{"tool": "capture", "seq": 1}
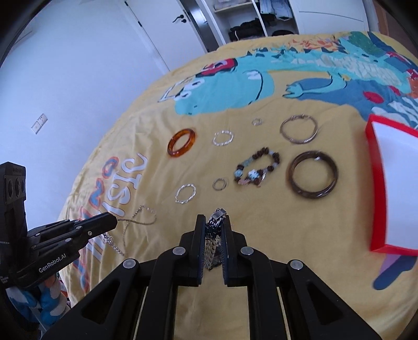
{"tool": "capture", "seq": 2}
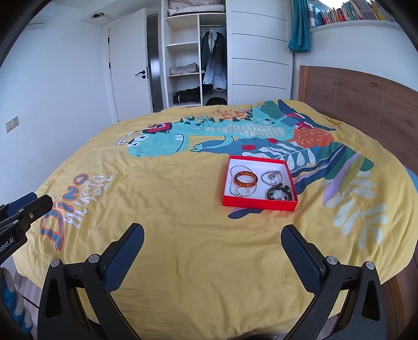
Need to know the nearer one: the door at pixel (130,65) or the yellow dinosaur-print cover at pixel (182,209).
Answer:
The yellow dinosaur-print cover is in front.
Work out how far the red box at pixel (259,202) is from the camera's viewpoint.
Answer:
I'd estimate 39.8 cm.
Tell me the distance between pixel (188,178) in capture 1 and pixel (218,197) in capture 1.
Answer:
My estimate is 7.5 cm.
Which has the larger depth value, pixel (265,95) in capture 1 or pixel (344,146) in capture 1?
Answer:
Farther: pixel (265,95) in capture 1
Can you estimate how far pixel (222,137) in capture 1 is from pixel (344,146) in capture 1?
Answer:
It comes to 22.4 cm.
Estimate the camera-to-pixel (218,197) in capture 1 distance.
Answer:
It's 23.8 cm away.
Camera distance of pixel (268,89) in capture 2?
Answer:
Its depth is about 151.4 cm.
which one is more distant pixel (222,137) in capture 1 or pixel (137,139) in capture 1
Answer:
Pixel (137,139) in capture 1 sits farther back.
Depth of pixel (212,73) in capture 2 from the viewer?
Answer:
About 145.7 cm from the camera.
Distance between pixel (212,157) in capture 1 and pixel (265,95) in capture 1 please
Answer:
It comes to 20.5 cm.
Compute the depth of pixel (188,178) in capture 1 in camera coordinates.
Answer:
28.5 cm, roughly.
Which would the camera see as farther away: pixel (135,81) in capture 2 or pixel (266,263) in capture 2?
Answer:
Pixel (135,81) in capture 2 is more distant.
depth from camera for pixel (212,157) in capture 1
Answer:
Estimated at 28.7 cm.
